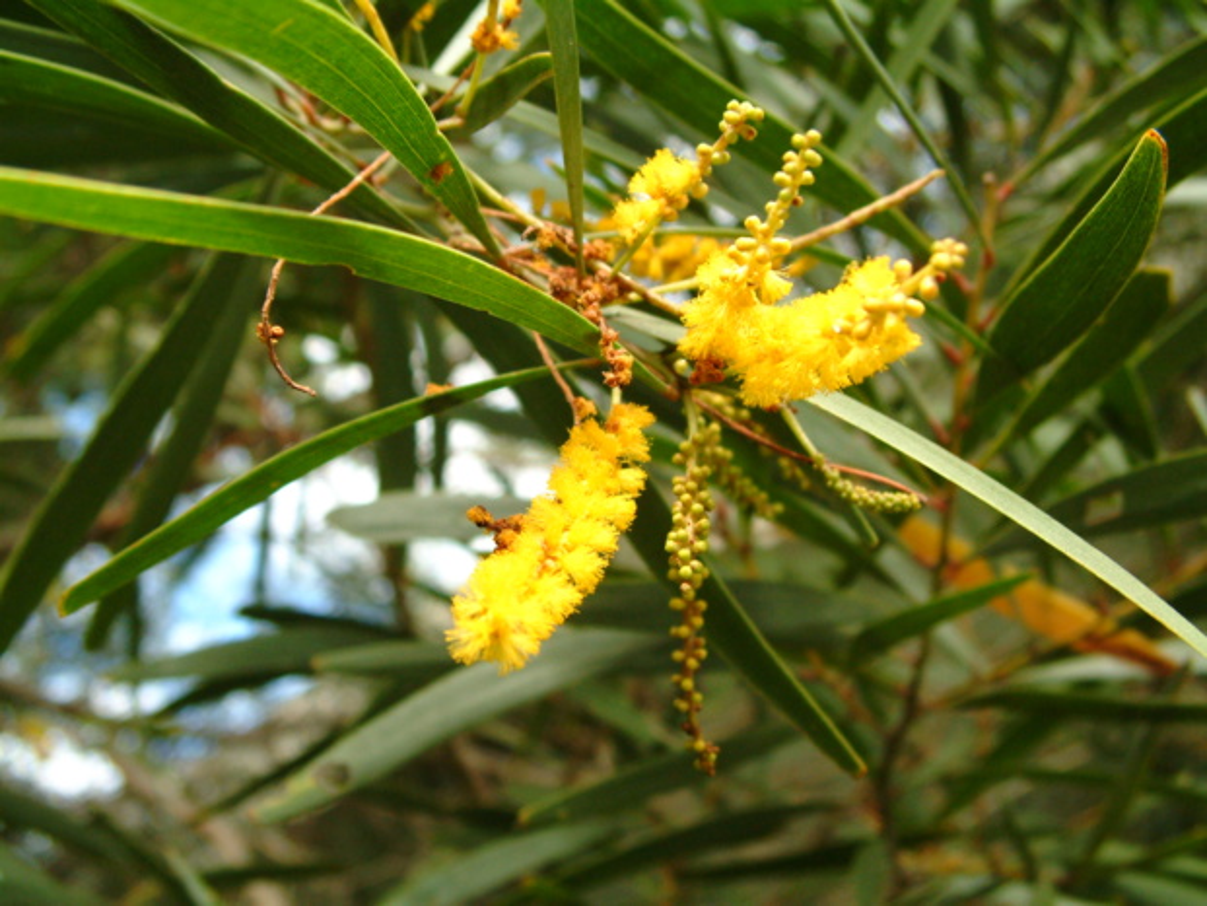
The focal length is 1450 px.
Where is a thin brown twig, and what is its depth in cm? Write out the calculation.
Pixel: (267, 323)
Edge pixels: (269, 360), (383, 152)
Size in the image = √((383 − 269)² + (360 − 152)²) = 237 px
Real size ≈ 3.5 cm
Distance from the camera = focal length × real size ÷ size in the image = 1450 × 3.5 ÷ 237 = 21.4 cm
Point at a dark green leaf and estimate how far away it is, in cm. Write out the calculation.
Pixel: (271, 485)
Edge pixels: (61, 605), (539, 368)
Size in the image = √((539 − 61)² + (605 − 368)²) = 534 px
Real size ≈ 8.1 cm
Distance from the camera = focal length × real size ÷ size in the image = 1450 × 8.1 ÷ 534 = 22.0 cm
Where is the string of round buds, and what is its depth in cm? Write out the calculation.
Pixel: (690, 582)
Edge pixels: (690, 434), (698, 768)
Size in the image = √((698 − 690)² + (768 − 434)²) = 334 px
Real size ≈ 5.1 cm
Distance from the camera = focal length × real size ÷ size in the image = 1450 × 5.1 ÷ 334 = 22.1 cm
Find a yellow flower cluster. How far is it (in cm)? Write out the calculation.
Pixel: (807, 321)
Edge pixels: (685, 323), (963, 263)
Size in the image = √((963 − 685)² + (323 − 263)²) = 284 px
Real size ≈ 4.1 cm
Distance from the camera = focal length × real size ÷ size in the image = 1450 × 4.1 ÷ 284 = 20.9 cm
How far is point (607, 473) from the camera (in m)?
0.22
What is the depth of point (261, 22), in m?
0.19
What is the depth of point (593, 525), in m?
0.21
